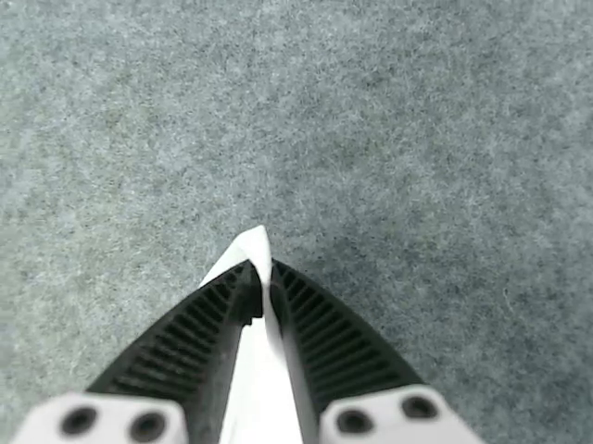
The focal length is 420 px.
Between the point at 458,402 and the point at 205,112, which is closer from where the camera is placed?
the point at 458,402

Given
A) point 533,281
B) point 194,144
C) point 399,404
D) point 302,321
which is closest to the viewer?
point 399,404

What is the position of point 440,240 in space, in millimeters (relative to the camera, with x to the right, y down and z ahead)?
(54, 9, 152)

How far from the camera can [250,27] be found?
17.0 cm

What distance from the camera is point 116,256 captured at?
0.572 feet

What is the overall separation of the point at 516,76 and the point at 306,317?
0.384 ft

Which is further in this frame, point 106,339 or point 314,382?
point 106,339

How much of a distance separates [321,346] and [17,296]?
5.90 inches

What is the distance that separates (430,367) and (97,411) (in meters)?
0.114

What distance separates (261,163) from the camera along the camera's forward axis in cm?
16.6

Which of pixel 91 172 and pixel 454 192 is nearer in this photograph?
pixel 454 192

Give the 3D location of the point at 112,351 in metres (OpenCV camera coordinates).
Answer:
(-0.072, 0.055, 0.172)

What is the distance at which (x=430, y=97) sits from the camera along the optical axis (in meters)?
0.156

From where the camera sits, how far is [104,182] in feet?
0.582

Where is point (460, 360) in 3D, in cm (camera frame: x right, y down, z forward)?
(5.9, 5.0, 14.7)

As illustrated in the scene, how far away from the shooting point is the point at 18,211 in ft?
0.601

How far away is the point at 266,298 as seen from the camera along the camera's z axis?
0.132 metres

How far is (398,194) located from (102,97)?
13.0cm

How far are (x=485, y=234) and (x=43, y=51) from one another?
0.198 m

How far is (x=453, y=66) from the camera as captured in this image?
0.156 metres

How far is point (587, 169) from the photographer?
0.476 feet

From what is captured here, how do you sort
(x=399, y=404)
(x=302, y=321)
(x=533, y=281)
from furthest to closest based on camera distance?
1. (x=533, y=281)
2. (x=302, y=321)
3. (x=399, y=404)

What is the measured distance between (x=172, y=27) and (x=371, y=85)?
8.6 cm
